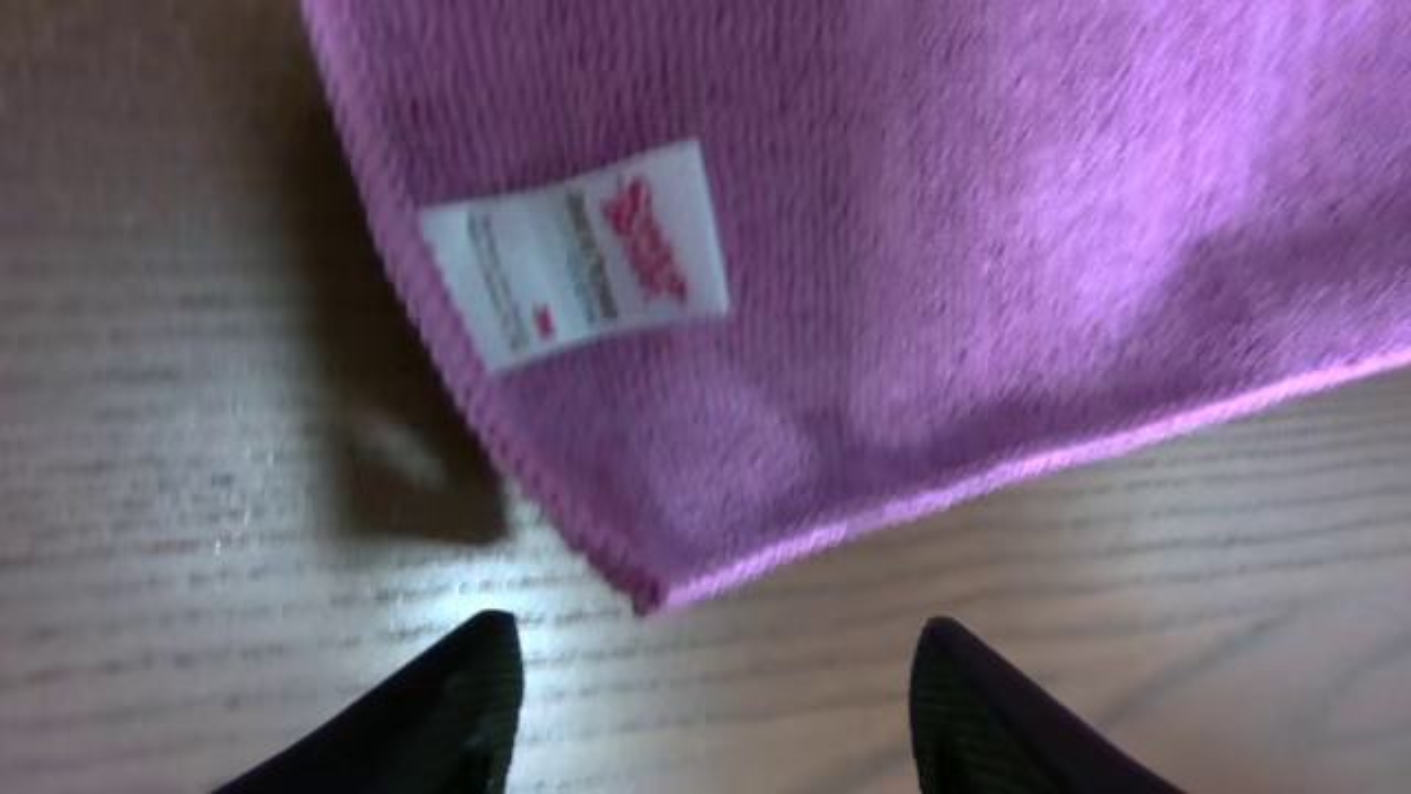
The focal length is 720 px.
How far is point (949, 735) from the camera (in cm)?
8.1
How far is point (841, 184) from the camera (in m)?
0.103
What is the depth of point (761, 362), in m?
0.108
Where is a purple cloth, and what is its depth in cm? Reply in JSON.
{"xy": [1065, 195], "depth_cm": 11.6}
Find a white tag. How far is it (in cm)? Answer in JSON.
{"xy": [580, 261], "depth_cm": 9.5}
